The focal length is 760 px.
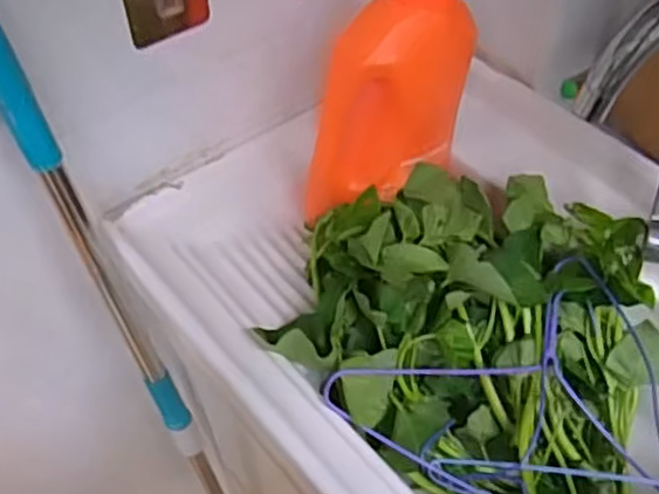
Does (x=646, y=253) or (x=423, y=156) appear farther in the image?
(x=423, y=156)

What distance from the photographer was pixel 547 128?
2.929ft

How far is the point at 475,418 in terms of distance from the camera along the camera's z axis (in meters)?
0.737

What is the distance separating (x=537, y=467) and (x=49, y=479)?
0.640 meters

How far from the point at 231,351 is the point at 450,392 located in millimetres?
245

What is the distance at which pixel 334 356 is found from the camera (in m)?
0.661

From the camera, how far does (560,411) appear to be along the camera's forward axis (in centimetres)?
71.8

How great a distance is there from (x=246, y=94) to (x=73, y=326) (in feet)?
1.094

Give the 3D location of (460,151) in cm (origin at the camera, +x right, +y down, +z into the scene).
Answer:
(16.0, -11.4, 94.6)

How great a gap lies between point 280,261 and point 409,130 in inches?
7.39

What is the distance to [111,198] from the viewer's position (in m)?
0.774

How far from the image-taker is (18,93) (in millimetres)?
602

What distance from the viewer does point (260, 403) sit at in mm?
638

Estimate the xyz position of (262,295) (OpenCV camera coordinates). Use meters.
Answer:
(-0.066, 0.050, 0.752)

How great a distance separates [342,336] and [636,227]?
28.5cm

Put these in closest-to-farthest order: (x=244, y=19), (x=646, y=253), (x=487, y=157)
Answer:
(x=646, y=253) → (x=244, y=19) → (x=487, y=157)

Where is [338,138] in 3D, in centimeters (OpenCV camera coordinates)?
(0.9, -10.3, 75.4)

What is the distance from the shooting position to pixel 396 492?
598 millimetres

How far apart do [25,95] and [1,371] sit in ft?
1.266

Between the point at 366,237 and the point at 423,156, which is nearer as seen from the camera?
the point at 366,237

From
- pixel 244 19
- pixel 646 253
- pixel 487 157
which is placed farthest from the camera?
pixel 487 157

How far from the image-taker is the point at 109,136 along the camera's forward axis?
29.14 inches
